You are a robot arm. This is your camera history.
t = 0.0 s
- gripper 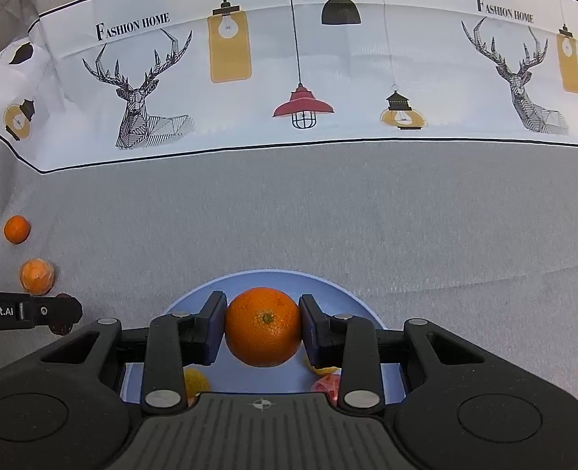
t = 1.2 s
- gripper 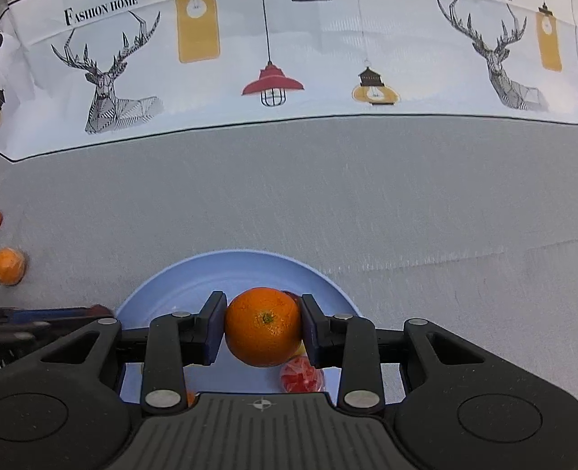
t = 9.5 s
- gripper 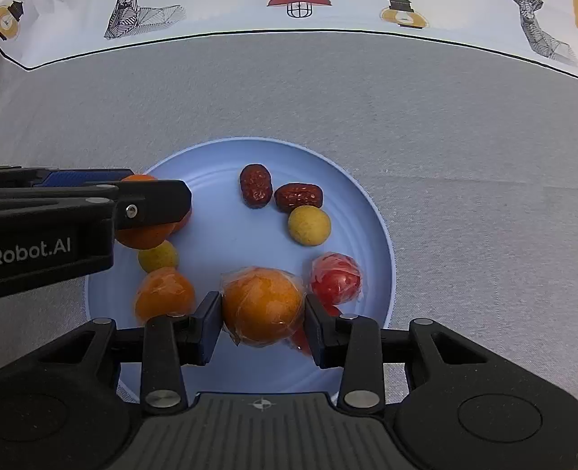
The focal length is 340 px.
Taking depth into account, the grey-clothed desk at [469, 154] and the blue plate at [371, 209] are 13.1cm apart.
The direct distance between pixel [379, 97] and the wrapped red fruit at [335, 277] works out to 19.8cm.
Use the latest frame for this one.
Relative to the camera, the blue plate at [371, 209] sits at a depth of 21.5cm.
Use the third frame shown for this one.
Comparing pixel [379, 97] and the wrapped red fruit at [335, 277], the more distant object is pixel [379, 97].
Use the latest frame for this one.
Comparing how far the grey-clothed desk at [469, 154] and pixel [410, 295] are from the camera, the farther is the grey-clothed desk at [469, 154].
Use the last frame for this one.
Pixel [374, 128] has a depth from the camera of 27.9cm.
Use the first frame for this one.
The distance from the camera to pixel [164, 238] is 33.4cm.
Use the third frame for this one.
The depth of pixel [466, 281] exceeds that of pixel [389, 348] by 12.6cm.
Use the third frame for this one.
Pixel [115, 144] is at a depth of 28.1cm.
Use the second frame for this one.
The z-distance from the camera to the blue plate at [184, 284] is 25.8cm.
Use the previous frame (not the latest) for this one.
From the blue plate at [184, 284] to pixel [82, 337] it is 18.4cm.
